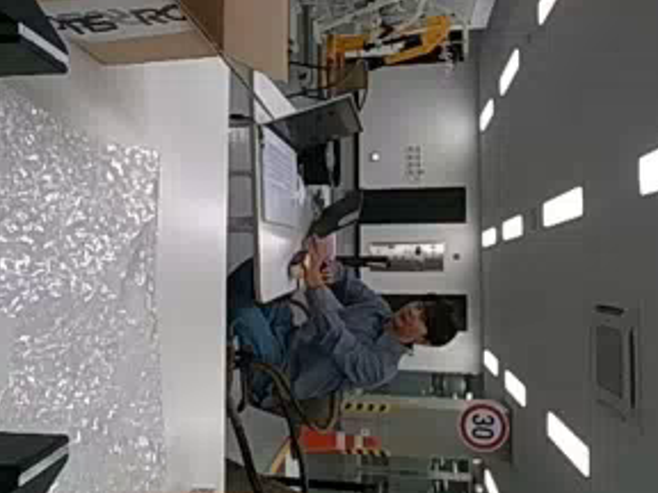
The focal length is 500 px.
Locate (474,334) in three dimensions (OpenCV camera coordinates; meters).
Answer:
(2.934, 1.796, 10.207)

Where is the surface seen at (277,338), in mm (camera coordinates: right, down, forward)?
(-212, 378, 2011)

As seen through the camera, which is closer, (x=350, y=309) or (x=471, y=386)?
(x=350, y=309)

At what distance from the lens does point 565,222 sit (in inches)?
206.50

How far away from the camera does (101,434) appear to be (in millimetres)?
313

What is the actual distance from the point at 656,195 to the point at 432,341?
235.1cm

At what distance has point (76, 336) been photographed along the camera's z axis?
0.29 m

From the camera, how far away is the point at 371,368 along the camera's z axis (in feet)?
6.27

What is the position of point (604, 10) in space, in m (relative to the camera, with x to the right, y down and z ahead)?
(2.300, -1.983, 4.248)

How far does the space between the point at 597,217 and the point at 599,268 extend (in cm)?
44.5

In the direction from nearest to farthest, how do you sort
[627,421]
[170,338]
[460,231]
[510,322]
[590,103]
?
[170,338] → [627,421] → [590,103] → [510,322] → [460,231]

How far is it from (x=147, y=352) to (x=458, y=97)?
412.02 inches

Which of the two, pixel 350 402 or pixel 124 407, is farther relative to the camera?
pixel 350 402

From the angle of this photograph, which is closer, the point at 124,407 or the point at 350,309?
the point at 124,407

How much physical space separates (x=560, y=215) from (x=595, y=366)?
169.6 cm

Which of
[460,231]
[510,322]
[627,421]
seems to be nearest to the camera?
[627,421]

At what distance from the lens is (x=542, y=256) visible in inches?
237.30

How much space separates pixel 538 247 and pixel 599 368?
2310mm

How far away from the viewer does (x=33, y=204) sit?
0.25 m

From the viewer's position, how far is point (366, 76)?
481.5 cm

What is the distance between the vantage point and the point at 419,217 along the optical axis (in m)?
10.27

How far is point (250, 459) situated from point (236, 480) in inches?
8.95

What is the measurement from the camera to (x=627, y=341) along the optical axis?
12.291 ft
